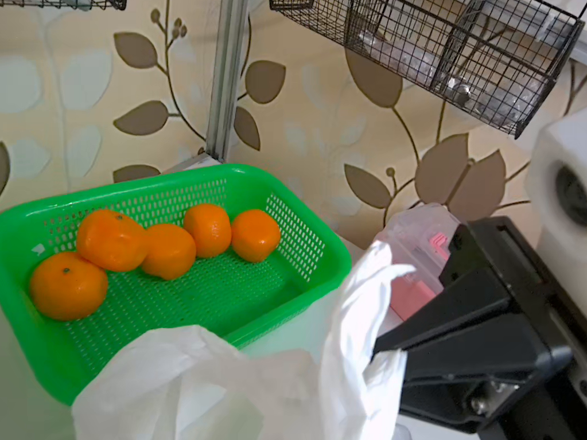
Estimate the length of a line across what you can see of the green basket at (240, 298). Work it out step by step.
Physical size ≈ 37.1 cm
Edge pixels: (7, 317), (314, 214)
Size in pixels = sqrt((314 - 7)^2 + (317 - 214)^2) = 324 px
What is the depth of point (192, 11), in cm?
60.4
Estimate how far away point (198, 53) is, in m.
0.662
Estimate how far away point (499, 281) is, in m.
0.162
